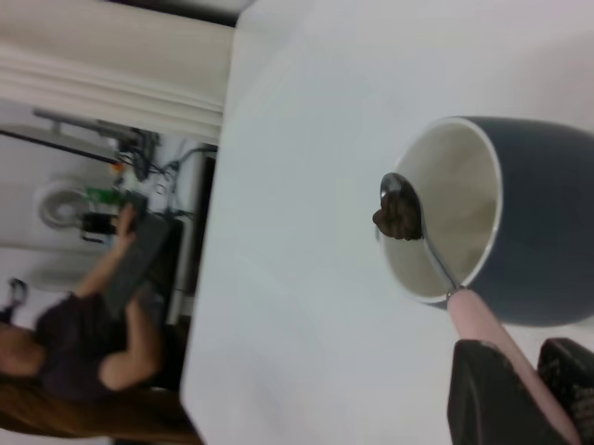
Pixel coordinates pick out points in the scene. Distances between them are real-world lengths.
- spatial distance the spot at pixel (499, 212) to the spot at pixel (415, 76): 23.7 centimeters
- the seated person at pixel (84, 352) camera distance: 182.5 centimeters
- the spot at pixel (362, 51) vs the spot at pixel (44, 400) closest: the spot at pixel (362, 51)
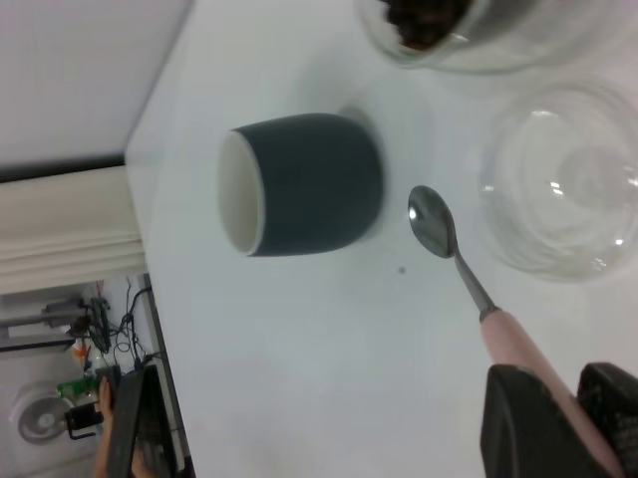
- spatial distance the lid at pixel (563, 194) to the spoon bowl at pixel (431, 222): 10.5 centimeters
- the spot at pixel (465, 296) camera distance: 34.6 centimeters
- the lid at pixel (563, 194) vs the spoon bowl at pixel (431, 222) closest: the spoon bowl
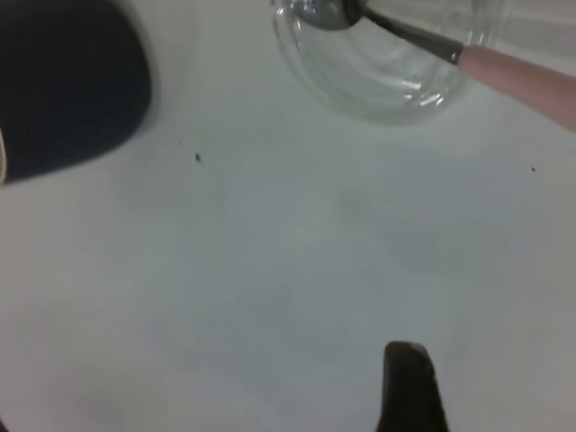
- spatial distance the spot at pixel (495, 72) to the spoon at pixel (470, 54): 1.3 centimeters
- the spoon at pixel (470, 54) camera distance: 20.4 centimeters
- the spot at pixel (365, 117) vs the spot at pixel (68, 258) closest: the spot at pixel (365, 117)
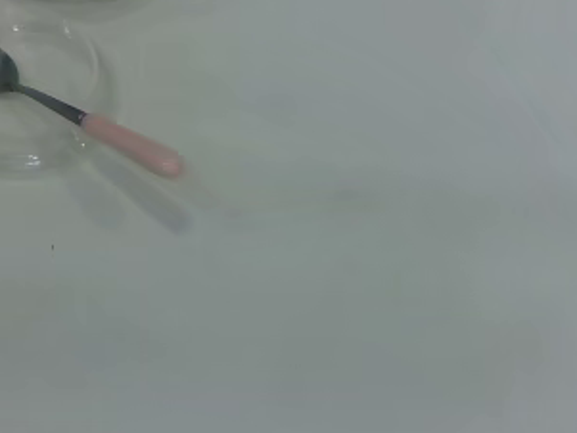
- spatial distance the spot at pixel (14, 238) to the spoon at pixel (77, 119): 6.7 centimeters
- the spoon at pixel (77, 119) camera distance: 54.7 centimeters
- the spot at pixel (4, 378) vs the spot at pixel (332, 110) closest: the spot at pixel (4, 378)
